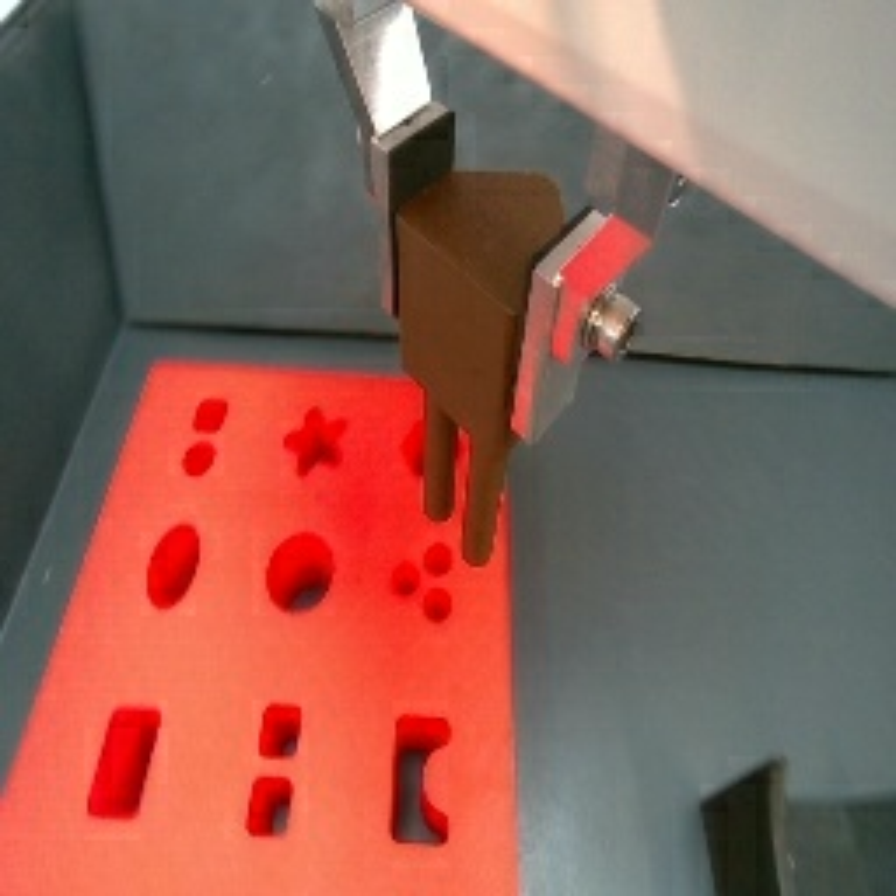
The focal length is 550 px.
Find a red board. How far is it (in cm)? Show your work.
Location: (267, 617)
Endpoints: (61, 630), (509, 630)
Size in pixels = 509 - 61 = 448 px
Real size ≈ 22.8 cm
Distance from the camera = focal length × real size / size in pixels = 550 × 22.8 / 448 = 28.0 cm
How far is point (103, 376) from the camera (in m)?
0.413
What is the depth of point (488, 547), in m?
0.186
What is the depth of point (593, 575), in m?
0.354
